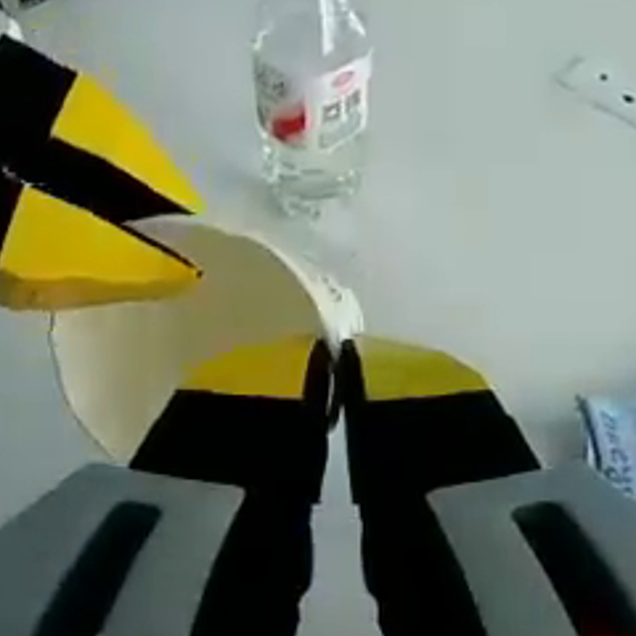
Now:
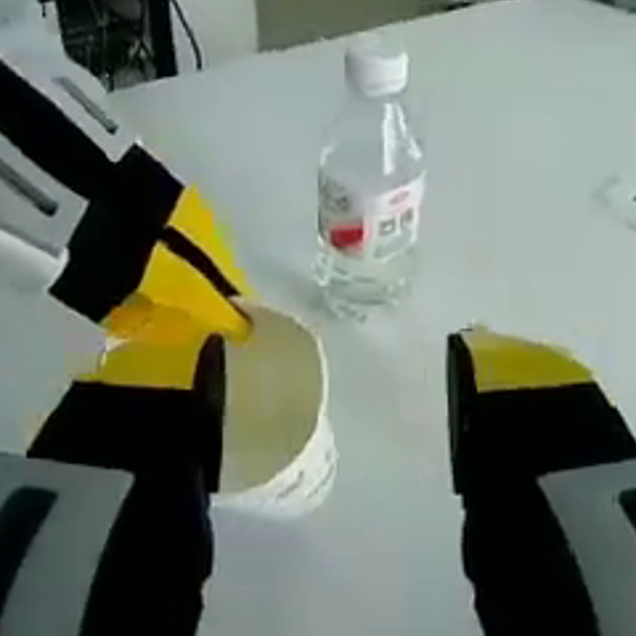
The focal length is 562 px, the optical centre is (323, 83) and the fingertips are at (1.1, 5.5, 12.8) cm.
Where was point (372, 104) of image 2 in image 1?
out of view
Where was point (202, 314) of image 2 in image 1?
[106, 273]
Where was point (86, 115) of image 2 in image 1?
out of view
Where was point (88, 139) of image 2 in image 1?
out of view
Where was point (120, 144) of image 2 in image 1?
out of view
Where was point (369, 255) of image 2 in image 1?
[314, 144]
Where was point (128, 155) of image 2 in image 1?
out of view
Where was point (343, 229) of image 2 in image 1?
[284, 118]
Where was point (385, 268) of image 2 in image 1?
[333, 158]
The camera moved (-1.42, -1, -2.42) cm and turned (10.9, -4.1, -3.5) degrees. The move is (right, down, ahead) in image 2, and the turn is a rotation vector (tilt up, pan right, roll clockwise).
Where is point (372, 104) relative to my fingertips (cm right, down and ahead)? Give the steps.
Match in image 1: out of view, so can't triangulate
Depth by eye ≈ 28.8 cm
Right of the camera = (x - centre x) × depth / focal length = (372 - 323) × 28.8 / 562 = 2.5 cm
Down from the camera = (y - centre y) × depth / focal length = (104 - 83) × 28.8 / 562 = 1.1 cm
From the fingertips = (right, down, depth) - fingertips = (2.5, 1.1, 28.8) - (1.1, 5.5, 12.8) = (1.4, -4.4, 16.0) cm
Would the fingertips close on that exact spot? no
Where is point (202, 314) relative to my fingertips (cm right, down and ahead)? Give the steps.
Match in image 1: (106, 273)
Lens distortion: too large to triangulate
Depth by eye ≈ 14.8 cm
Right of the camera ≈ -3.5 cm
Down from the camera ≈ 6.6 cm
From the fingertips = (right, down, depth) - fingertips = (-3.5, 6.6, 14.8) - (1.1, 5.5, 12.8) = (-4.6, 1.1, 2.0) cm
Would the fingertips close on that exact spot? no
